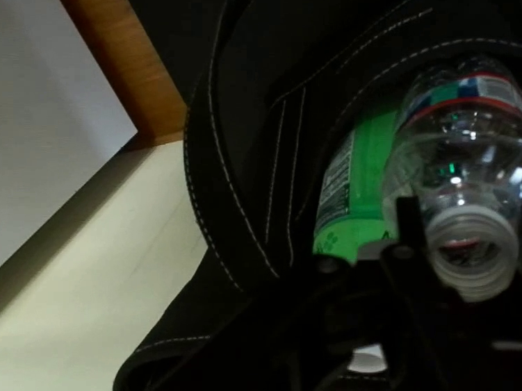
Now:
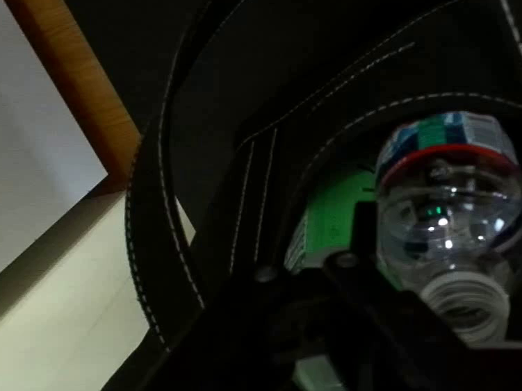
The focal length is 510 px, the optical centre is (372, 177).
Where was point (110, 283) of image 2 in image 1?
[148, 232]
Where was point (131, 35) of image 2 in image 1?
[172, 2]
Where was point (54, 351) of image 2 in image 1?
[102, 291]
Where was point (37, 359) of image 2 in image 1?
[87, 297]
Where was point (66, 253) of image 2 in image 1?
[103, 206]
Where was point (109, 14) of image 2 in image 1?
out of view
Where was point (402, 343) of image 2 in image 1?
on the gripper
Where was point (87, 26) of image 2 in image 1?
out of view
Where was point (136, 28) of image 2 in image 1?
out of view
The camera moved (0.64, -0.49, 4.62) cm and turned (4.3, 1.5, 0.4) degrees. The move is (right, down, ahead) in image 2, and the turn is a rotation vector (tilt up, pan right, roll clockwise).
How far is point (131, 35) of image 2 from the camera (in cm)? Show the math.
Same point in image 1: (172, 2)
Lens distortion: small
With the camera's turn undone = (172, 2) rotated by (-4.3, -1.5, -0.4) degrees = (160, 44)
Parallax in x = 160 − 131 = 29 px
Pixels from centre = 160 − 372 = -212 px
Depth = (focal length × move right − pixels from centre × move ahead) / parallax = (510 × 0.64 − (-212) × 4.62) / 29 = (326.4 − (-979.44)) / 29 = 1305.84 / 29 = 45.0 cm
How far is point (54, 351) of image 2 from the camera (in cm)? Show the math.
Same point in image 1: (102, 291)
Lens distortion: small
With the camera's turn undone = (102, 291) rotated by (-4.3, -1.5, -0.4) degrees = (80, 336)
Parallax in x = 80 − 54 = 26 px
Pixels from centre = 80 − 372 = -292 px
Depth = (focal length × move right − pixels from centre × move ahead) / parallax = (510 × 0.64 − (-292) × 4.62) / 26 = (326.4 − (-1349.04)) / 26 = 1675.44 / 26 = 64.4 cm
